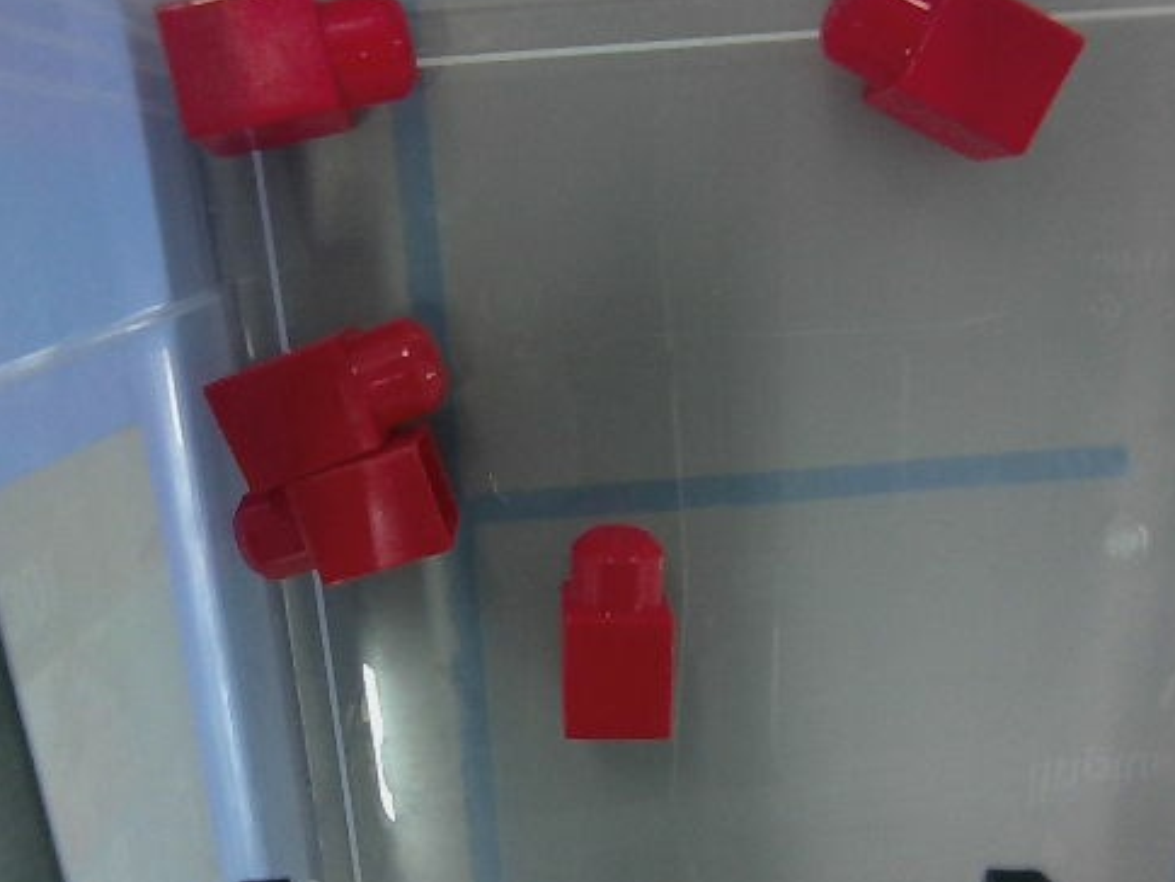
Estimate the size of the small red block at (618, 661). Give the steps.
True size ≈ 6.2 cm
Endpoints: (618, 527), (618, 737)
Size in pixels = 737 - 527 = 210 px
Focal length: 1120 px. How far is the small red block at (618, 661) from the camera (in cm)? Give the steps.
Depth = focal length * true size / size in pixels = 1120 * 6.2 / 210 = 33.1 cm
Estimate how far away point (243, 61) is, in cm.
28.1
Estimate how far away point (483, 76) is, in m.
0.318
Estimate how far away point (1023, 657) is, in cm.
37.1
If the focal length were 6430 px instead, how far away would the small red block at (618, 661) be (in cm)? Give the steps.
Depth = focal length * true size / size in pixels = 6430 * 6.2 / 210 = 189.8 cm
